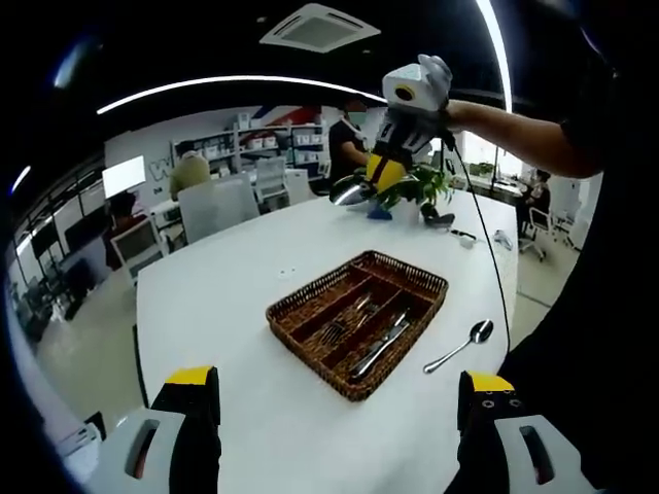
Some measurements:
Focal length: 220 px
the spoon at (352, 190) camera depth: 9 inches
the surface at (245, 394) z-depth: 12 inches
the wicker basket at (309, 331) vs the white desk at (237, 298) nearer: the wicker basket
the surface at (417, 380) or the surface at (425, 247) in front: the surface at (417, 380)
